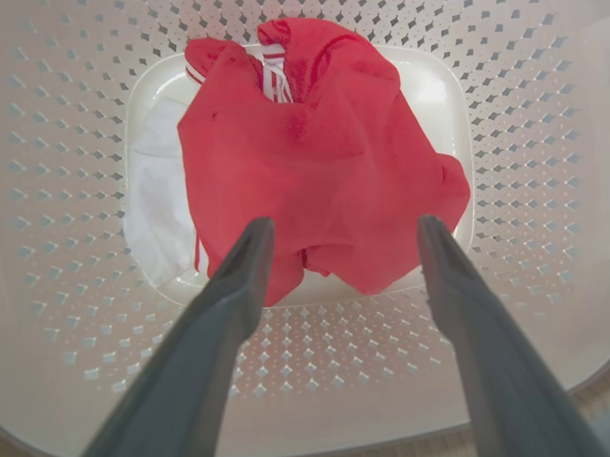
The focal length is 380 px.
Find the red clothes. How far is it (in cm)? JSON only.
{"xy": [317, 163], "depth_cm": 18.9}
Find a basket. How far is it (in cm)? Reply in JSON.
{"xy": [523, 94], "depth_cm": 23.8}
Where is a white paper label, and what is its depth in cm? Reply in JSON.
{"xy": [152, 194], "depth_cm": 27.9}
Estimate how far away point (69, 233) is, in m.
0.21
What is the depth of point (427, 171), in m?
0.24
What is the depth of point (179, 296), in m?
0.28
